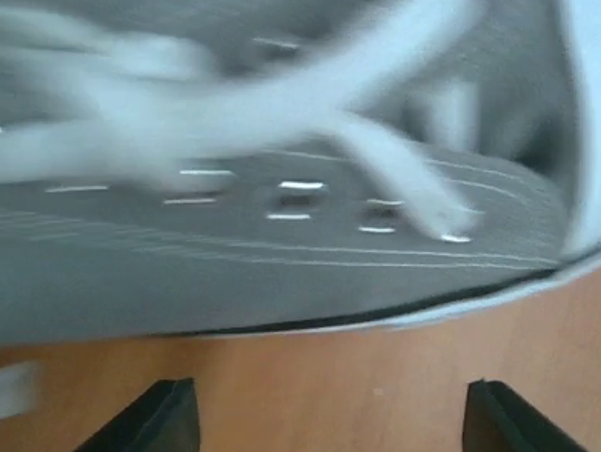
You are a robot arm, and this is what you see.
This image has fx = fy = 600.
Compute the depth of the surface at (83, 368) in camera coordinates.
approx. 147 millimeters
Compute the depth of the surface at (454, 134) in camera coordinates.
approx. 103 millimeters
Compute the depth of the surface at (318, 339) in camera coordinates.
approx. 155 millimeters
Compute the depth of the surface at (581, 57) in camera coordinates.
approx. 106 millimeters
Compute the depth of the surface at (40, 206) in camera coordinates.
approx. 89 millimeters
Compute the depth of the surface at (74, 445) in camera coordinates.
approx. 148 millimeters
